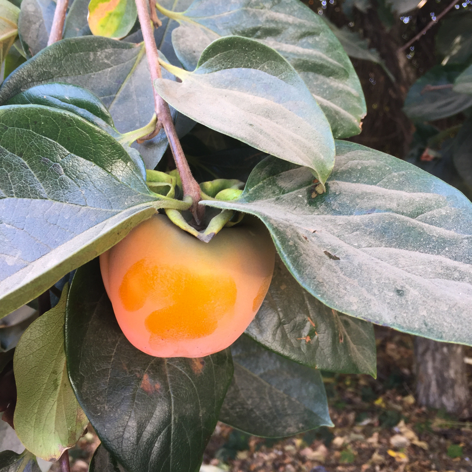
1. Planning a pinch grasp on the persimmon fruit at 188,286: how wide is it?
6.9 centimeters
